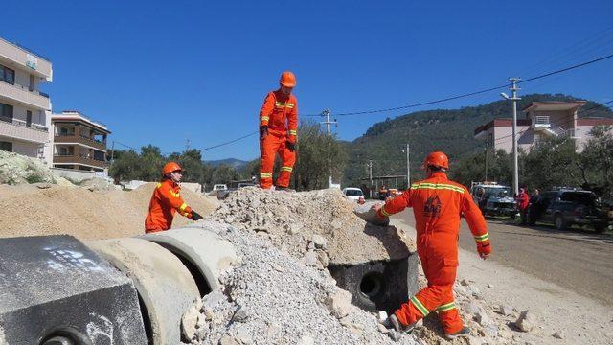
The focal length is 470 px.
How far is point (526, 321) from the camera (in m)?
5.316
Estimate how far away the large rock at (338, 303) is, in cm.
370.5
